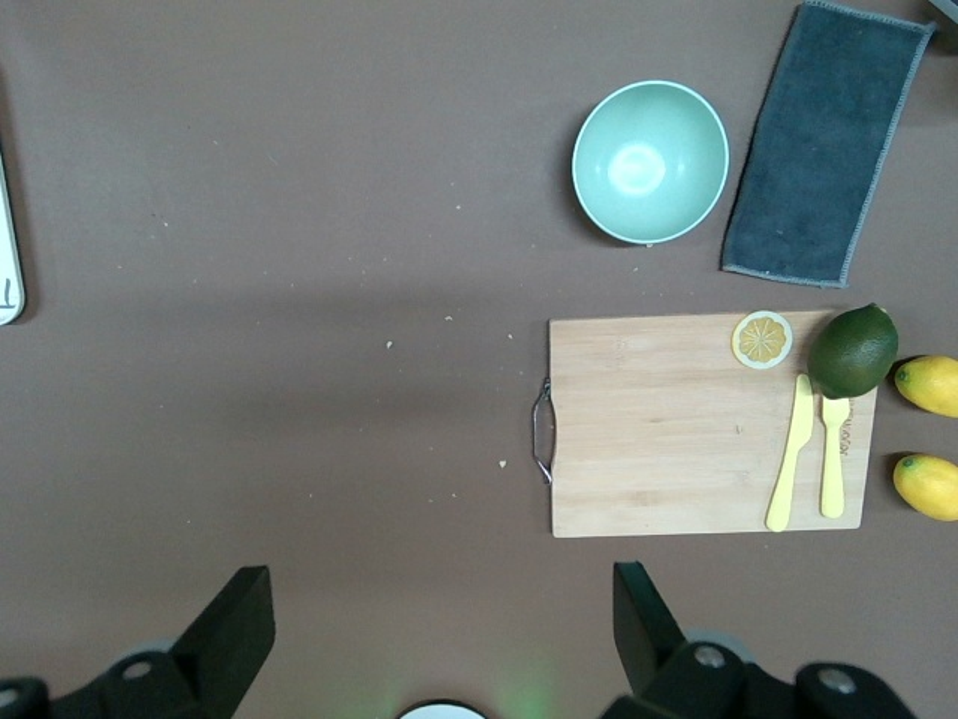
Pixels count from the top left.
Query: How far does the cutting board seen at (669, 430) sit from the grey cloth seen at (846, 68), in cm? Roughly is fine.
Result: approx. 37 cm
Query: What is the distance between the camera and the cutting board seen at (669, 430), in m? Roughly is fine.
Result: approx. 0.59 m
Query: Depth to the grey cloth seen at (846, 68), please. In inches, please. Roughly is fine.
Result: approx. 20 in
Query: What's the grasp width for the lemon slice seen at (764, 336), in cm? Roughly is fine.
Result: approx. 6 cm
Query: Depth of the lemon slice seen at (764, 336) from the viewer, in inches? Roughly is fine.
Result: approx. 22 in
